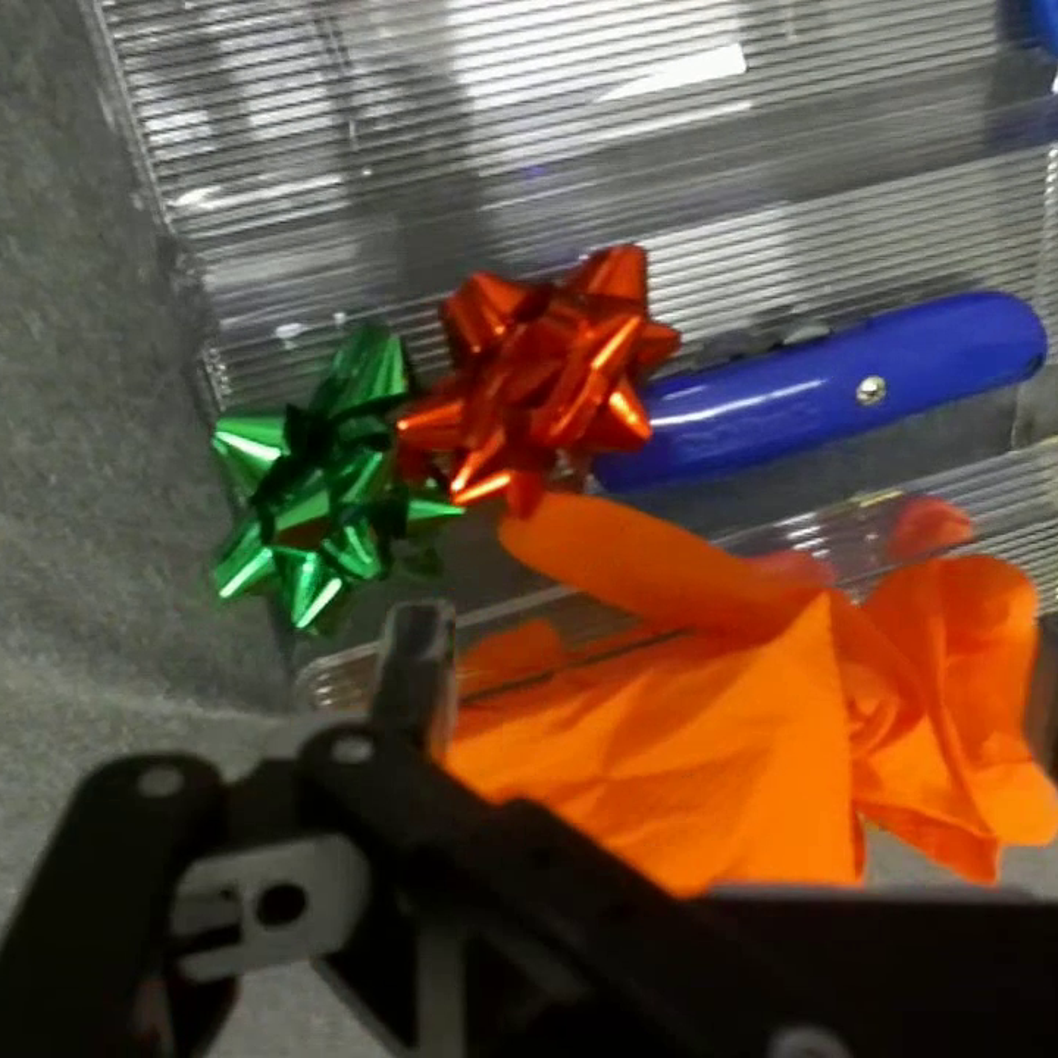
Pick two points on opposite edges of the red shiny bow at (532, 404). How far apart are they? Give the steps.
Actual size ≈ 5.3 cm
Edges: (497, 498), (589, 256)
Size in the image = √((589 - 497)² + (498 - 256)²) = 259 px
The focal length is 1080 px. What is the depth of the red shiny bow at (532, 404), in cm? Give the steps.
Distance from the camera = focal length × actual size / size in the image = 1080 × 5.3 / 259 = 22.1 cm
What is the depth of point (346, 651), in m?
0.237
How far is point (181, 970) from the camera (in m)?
0.094
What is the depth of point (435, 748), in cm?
12.7
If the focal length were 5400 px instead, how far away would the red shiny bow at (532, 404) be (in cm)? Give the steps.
Distance from the camera = focal length × actual size / size in the image = 5400 × 5.3 / 259 = 110.5 cm
